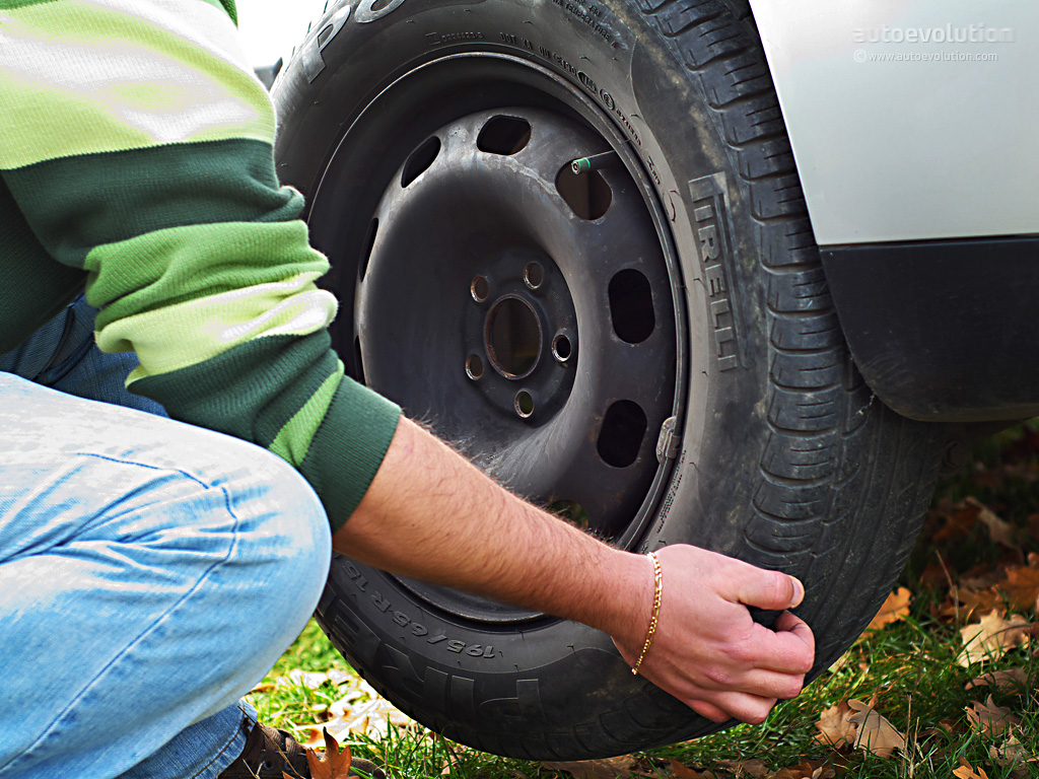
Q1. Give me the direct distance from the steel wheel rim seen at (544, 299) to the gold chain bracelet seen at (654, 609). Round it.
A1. 29 cm

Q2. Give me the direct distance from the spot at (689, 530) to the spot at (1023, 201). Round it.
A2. 27 cm

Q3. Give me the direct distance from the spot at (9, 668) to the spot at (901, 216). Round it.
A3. 51 cm

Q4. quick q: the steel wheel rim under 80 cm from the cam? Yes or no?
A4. no

